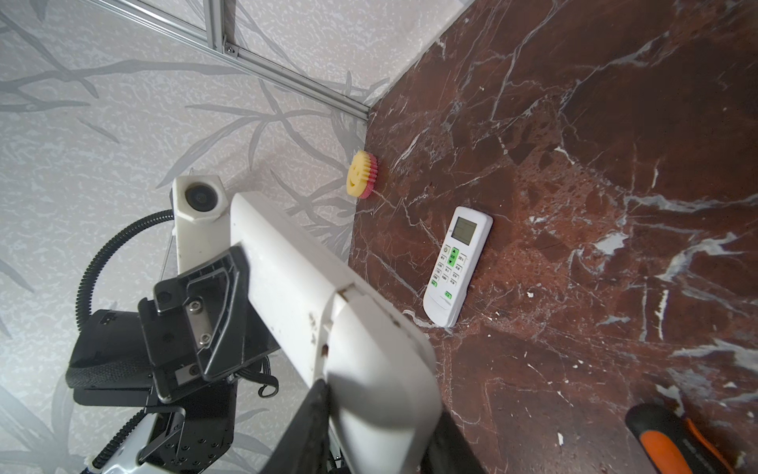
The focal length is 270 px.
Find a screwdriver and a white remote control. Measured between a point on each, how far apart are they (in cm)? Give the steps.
Screwdriver: at (677, 450), depth ~ 15.3 cm
White remote control: at (467, 232), depth ~ 33.3 cm
Gap in the image plane ~ 13.3 cm
Depth gap = 33.3 - 15.3 = 18.0 cm
Straight-line distance = sqrt(gap in the image plane**2 + depth gap**2) = sqrt(13.3**2 + 18.0**2) = 22.4 cm
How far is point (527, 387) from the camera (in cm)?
25.1
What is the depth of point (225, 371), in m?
0.16
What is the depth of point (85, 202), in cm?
54.0
